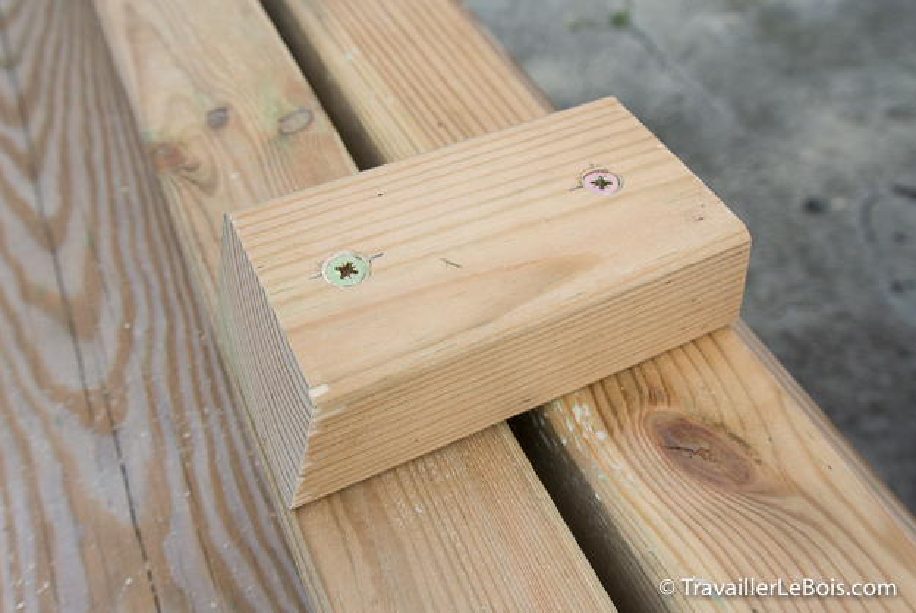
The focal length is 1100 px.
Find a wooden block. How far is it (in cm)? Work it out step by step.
Pixel: (465, 292)
Edges: (241, 371), (720, 204)
Size in pixels = √((720 - 241)² + (371 - 204)²) = 507 px
True size ≈ 13.5 cm
Depth = focal length · true size / size in pixels = 1100 · 13.5 / 507 = 29.3 cm
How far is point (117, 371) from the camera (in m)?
0.358
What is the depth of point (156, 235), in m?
0.394
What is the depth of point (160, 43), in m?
0.406
